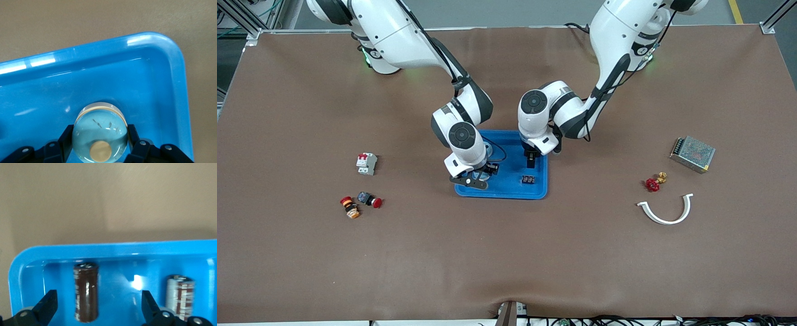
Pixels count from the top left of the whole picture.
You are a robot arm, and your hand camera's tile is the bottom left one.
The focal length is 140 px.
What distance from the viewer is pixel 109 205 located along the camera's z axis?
0.17 metres

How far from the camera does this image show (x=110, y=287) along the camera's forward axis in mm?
181

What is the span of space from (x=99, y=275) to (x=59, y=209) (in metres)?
0.10

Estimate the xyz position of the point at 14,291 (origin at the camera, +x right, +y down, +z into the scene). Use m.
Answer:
(-0.100, 0.050, 0.150)

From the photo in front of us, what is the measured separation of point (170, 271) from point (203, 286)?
0.157 ft

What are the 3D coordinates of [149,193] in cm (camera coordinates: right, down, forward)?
(4.8, -6.0, 16.9)

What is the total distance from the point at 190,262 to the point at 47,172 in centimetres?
20.3

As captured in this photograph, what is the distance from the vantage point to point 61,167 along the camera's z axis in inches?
6.51

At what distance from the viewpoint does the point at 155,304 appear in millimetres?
121

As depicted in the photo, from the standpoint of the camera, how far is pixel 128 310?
184 mm

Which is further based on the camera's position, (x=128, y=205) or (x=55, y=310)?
(x=128, y=205)

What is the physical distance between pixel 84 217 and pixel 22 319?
4.55 inches

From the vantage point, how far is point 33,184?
16.7cm

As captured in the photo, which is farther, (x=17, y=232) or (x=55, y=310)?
(x=17, y=232)

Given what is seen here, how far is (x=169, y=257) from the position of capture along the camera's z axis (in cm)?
17.7

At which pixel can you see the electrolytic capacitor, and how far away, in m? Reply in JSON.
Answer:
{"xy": [86, 291], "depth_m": 0.146}

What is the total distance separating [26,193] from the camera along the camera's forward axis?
0.17 m
